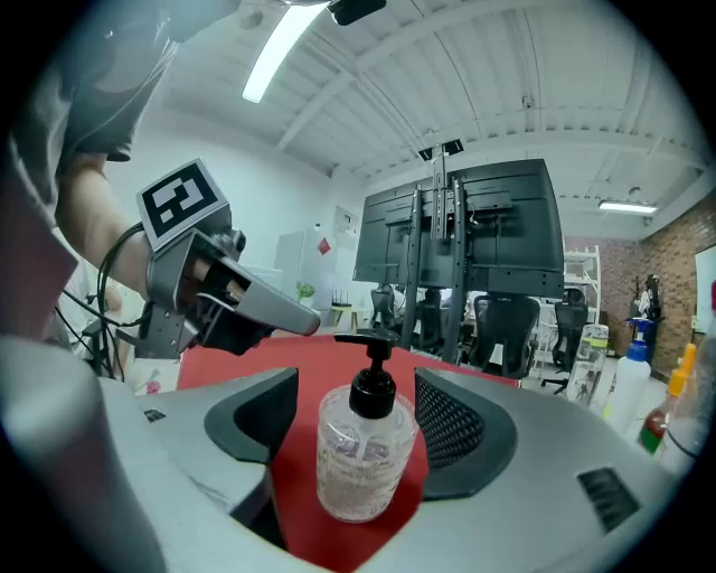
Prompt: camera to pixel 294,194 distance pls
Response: ~7.0 ft.

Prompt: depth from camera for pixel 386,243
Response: ~3.6 ft.

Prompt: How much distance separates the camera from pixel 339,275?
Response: ~8.5 ft.

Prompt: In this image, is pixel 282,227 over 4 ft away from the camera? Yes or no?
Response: Yes.

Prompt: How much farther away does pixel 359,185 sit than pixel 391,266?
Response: ~5.8 ft.

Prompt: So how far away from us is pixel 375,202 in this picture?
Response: ~4.0 ft.

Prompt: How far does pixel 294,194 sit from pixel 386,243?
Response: ~5.9 ft.

